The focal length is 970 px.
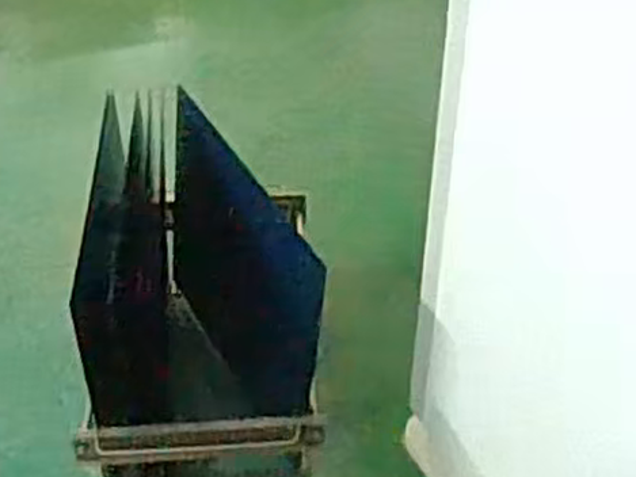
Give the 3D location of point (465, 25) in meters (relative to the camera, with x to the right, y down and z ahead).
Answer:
(0.194, -0.280, 1.259)

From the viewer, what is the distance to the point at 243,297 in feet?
5.66

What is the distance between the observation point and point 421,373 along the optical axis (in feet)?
5.87

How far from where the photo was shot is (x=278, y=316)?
1682 mm

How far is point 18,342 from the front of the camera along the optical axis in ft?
6.86

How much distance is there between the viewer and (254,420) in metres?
1.76

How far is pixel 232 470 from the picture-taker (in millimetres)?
1792

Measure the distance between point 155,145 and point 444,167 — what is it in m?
0.64

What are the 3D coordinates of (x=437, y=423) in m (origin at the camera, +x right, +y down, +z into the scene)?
(0.216, 0.334, 1.768)

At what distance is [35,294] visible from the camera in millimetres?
2170

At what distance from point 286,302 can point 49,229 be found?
2.785 ft

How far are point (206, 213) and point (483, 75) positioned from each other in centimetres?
65.0

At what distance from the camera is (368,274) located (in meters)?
2.34

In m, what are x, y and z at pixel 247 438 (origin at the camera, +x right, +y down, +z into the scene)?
(-0.128, 0.363, 1.783)

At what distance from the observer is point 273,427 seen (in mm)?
1738

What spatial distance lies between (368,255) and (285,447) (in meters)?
0.70
